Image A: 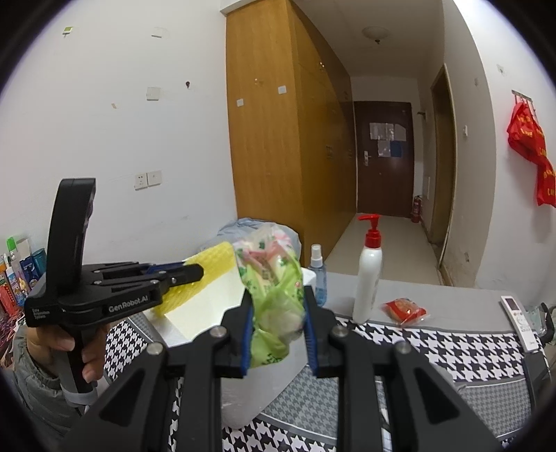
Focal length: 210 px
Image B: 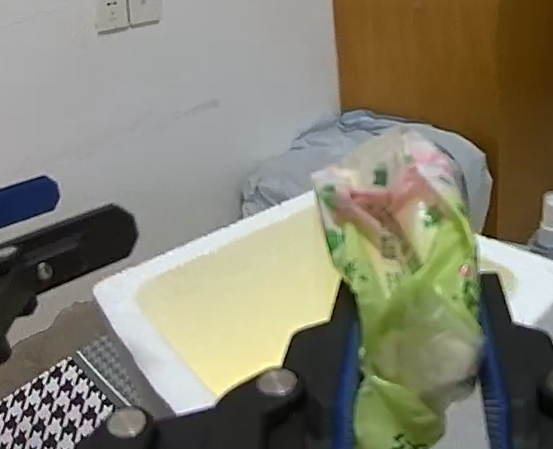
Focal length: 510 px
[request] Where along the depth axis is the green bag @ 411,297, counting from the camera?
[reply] 0.10 m
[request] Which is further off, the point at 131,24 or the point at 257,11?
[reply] the point at 257,11
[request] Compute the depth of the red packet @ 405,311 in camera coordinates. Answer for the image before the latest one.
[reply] 0.33 m
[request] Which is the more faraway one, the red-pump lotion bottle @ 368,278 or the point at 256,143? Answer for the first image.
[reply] the point at 256,143
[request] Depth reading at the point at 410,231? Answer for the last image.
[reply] 0.11 m
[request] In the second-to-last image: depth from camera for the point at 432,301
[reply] 0.37 m
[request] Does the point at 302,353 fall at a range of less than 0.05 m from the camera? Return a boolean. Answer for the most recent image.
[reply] false
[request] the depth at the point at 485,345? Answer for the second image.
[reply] 0.09 m
